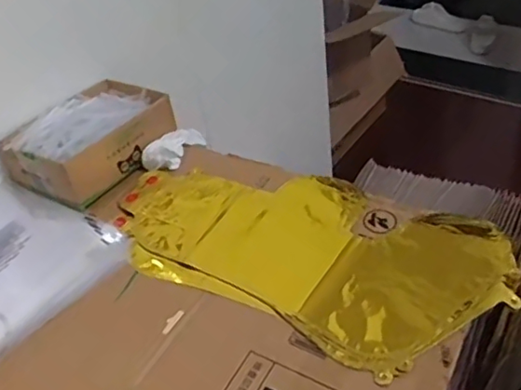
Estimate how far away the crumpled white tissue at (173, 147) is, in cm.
78.0
